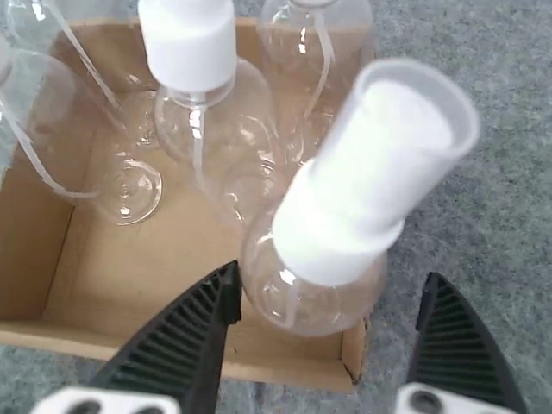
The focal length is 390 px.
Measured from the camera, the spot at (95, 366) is 0.188 meters away.
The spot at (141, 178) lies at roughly 0.221 meters from the camera.
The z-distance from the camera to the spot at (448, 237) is 0.200 meters.
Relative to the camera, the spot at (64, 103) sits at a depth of 0.149 meters.
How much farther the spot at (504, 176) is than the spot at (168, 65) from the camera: 0.105 meters.
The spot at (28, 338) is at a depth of 0.140 meters.
